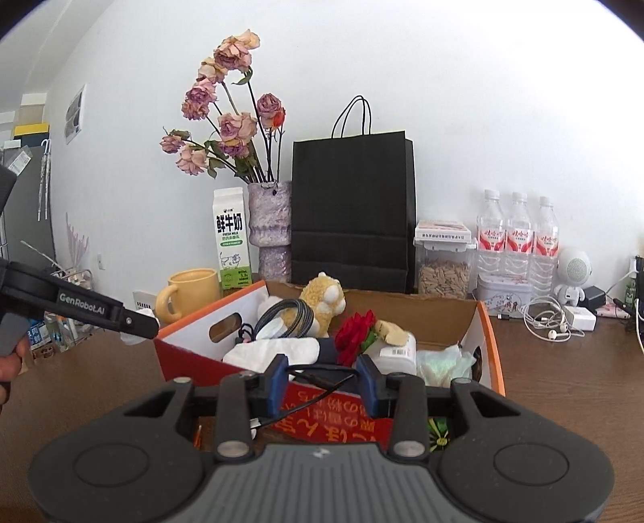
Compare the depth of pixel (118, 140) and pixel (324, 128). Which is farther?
Pixel (118, 140)

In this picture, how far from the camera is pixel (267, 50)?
Around 636 millimetres

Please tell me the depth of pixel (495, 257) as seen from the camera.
Around 527 millimetres

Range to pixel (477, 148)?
Around 520 millimetres

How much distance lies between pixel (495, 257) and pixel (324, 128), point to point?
Around 488 millimetres

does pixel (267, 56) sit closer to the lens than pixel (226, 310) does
No

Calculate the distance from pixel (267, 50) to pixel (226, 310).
Around 750 millimetres

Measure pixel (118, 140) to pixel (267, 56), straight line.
Around 902 millimetres

